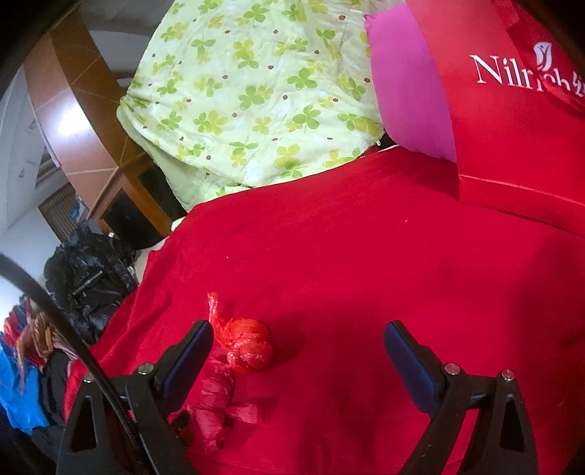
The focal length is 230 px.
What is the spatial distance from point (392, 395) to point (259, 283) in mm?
264

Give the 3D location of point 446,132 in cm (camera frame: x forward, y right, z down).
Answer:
(26.4, 24.5, -20.6)

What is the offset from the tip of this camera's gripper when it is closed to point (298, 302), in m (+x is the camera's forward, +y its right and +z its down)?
(0.156, 0.002, 0.022)

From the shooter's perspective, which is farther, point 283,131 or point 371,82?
point 283,131

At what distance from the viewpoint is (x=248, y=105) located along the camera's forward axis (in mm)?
692

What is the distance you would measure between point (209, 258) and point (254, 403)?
1.286ft

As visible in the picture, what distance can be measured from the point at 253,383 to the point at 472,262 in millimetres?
278

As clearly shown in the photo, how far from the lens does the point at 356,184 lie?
17.13 inches

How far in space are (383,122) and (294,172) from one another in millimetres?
322

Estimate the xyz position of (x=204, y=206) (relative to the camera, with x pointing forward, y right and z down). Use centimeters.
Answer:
(60.7, -26.8, -14.8)

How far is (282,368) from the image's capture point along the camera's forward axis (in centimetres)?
22.6

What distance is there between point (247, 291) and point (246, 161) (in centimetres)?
51.9

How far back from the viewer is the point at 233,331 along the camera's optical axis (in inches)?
9.51

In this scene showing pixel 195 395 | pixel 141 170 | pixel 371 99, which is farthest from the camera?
pixel 141 170

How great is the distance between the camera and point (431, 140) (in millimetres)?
322

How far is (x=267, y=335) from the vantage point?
0.824 feet

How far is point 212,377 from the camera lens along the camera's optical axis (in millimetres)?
227

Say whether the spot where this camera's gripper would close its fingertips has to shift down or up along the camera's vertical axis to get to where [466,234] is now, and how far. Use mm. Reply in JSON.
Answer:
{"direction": "up", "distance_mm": 63}

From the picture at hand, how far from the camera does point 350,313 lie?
23.3 cm

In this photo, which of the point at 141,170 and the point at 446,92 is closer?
the point at 446,92

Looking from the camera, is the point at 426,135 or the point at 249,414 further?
the point at 426,135

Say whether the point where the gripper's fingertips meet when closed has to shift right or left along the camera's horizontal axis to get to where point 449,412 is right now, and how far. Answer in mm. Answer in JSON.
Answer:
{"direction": "right", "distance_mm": 46}

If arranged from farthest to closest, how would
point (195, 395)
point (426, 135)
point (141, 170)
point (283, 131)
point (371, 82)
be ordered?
point (141, 170) → point (283, 131) → point (371, 82) → point (426, 135) → point (195, 395)

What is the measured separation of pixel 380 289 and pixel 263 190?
0.471 metres

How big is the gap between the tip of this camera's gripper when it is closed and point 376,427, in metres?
0.120

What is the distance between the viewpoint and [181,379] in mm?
73

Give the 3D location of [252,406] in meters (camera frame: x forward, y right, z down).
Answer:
(0.194, -0.045, 0.155)
